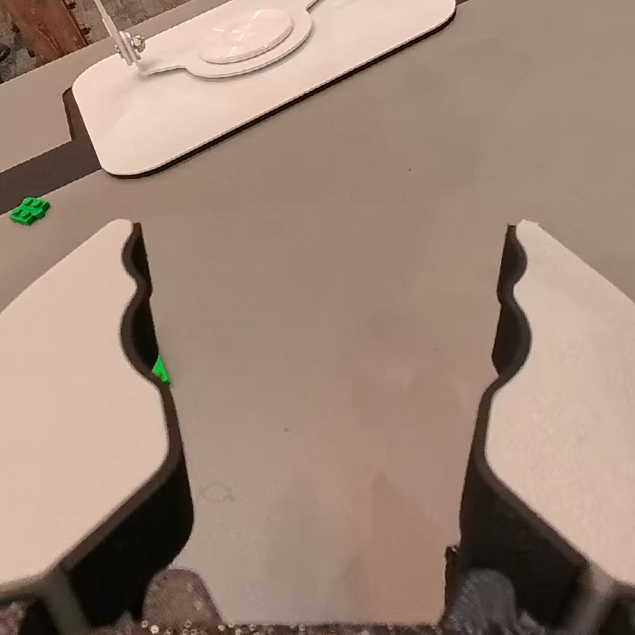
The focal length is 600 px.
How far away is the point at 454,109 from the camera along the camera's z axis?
274 millimetres

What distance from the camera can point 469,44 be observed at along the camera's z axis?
306 mm

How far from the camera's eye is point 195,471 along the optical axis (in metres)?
0.19

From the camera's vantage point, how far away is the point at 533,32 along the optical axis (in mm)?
297

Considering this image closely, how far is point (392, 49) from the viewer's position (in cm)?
32.2

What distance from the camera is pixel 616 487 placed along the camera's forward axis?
0.235 feet

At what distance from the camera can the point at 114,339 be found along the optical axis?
3.60 inches
